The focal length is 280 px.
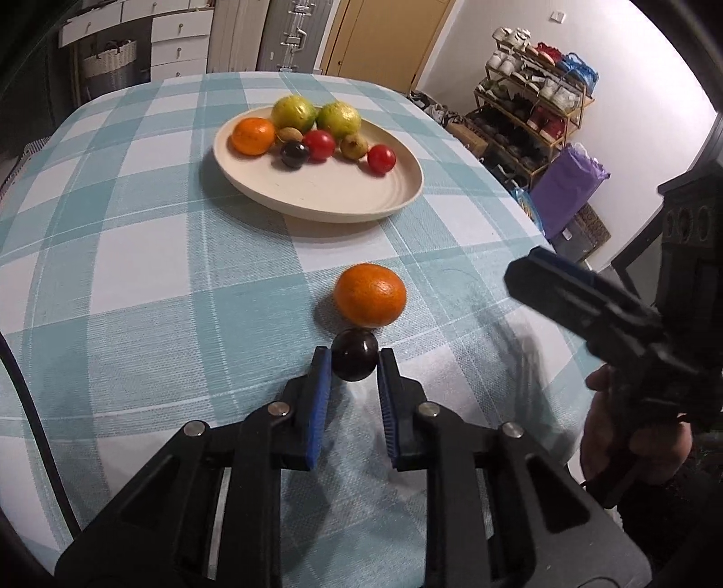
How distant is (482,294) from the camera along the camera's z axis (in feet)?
0.72

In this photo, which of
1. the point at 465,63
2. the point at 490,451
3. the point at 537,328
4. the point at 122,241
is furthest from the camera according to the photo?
the point at 465,63

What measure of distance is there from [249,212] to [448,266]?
0.17m

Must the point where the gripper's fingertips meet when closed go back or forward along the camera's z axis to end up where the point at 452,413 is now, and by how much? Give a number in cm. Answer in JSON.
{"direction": "back", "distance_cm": 5.5}

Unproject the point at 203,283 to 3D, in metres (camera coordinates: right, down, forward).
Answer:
(-0.093, 0.000, 0.153)

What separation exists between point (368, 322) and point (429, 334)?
0.176ft

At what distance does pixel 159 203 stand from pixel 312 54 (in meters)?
1.65

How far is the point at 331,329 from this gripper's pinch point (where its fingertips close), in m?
0.04

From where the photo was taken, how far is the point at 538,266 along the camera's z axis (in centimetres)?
9.4

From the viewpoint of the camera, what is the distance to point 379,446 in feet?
0.43

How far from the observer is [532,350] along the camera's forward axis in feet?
0.66

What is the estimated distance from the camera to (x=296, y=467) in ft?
0.21

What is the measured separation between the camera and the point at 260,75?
0.39 meters

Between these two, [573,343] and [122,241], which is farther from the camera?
[573,343]

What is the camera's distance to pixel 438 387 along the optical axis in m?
0.16

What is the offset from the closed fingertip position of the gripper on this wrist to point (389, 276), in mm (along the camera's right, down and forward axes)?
(19, -38, 23)

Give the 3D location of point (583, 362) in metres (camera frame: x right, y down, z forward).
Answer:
(0.250, 0.087, 0.217)

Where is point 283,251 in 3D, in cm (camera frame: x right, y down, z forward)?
(-4.9, -2.2, 18.4)

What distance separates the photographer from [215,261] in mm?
164

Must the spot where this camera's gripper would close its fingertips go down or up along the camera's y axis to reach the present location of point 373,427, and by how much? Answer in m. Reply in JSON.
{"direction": "down", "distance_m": 0.043}

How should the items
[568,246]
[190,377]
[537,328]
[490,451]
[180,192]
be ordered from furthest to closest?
[568,246]
[537,328]
[180,192]
[190,377]
[490,451]

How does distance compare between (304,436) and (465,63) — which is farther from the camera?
(465,63)

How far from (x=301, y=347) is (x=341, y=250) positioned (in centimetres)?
7.9

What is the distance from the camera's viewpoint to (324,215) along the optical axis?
18.2cm

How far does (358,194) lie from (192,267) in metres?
0.15

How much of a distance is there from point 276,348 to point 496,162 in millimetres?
1789

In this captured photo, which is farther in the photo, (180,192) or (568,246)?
(568,246)
